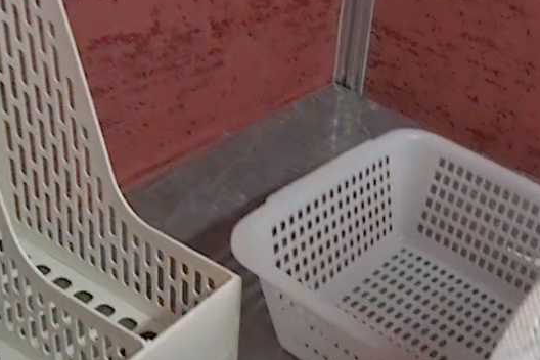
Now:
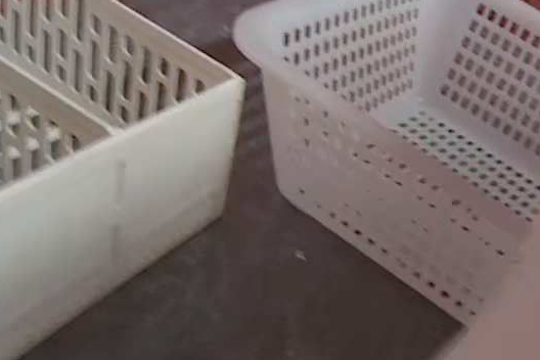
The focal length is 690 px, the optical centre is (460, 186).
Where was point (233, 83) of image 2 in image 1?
[233, 282]
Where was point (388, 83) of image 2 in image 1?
[369, 232]
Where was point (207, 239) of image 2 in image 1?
out of view
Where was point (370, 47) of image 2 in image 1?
[349, 211]
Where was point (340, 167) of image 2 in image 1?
[318, 330]
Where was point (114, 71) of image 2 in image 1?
[151, 271]
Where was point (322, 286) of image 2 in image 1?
out of view
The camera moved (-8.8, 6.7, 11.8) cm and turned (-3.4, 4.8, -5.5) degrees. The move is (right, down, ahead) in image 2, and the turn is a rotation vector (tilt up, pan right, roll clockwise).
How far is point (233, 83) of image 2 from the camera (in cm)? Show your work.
Match in image 1: (233, 282)
Lens distortion: small, but non-square pixels can throw off triangulation
Estimated depth ≈ 35.7 cm
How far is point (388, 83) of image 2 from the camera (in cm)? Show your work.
Match in image 1: (369, 232)
Lens distortion: small, but non-square pixels can throw off triangulation
Estimated depth ≈ 53.6 cm
